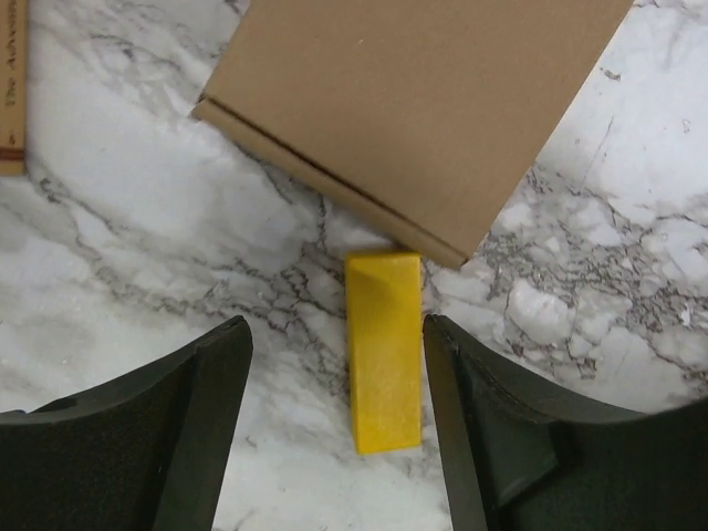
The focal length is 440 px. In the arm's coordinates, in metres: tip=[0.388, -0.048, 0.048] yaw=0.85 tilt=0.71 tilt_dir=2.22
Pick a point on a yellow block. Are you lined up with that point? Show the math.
Yellow block: pixel (382, 279)
Going straight down, the gripper lands at: (326, 300)
Error right in the picture ≈ 0.021 m
Error up in the picture ≈ 0.011 m
Picture right, in the arm's axes = (cos(yaw), sin(yaw)) = (cos(0.85), sin(0.85)) = (0.660, 0.751)
Picture up, in the arm's axes = (-sin(yaw), cos(yaw)) = (-0.751, 0.660)
Move = error right × picture right + error up × picture up = 0.021 × (0.660, 0.751) + 0.011 × (-0.751, 0.660) = (0.006, 0.023) m
Target = tip + move = (0.388, -0.048) + (0.006, 0.023) = (0.394, -0.025) m
Distance to move = √(0.006² + 0.023²) = 0.024 m
Lined up (within 0.02 m)? 0.024 ≥ 0.02, so no
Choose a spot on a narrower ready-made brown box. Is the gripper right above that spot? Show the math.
Narrower ready-made brown box: pixel (18, 124)
Going straight down, the gripper lands at: (326, 300)
Error right in the picture ≈ -0.105 m
Error up in the picture ≈ 0.068 m
Picture right, in the arm's axes = (cos(yaw), sin(yaw)) = (cos(0.85), sin(0.85)) = (0.660, 0.751)
Picture up, in the arm's axes = (-sin(yaw), cos(yaw)) = (-0.751, 0.660)
Move = error right × picture right + error up × picture up = -0.105 × (0.660, 0.751) + 0.068 × (-0.751, 0.660) = (-0.120, -0.034) m
Target = tip + move = (0.388, -0.048) + (-0.120, -0.034) = (0.268, -0.082) m
Distance to move = √((-0.120)² + (-0.034)²) = 0.125 m
Lined up (within 0.02 m)? 0.125 ≥ 0.02, so no
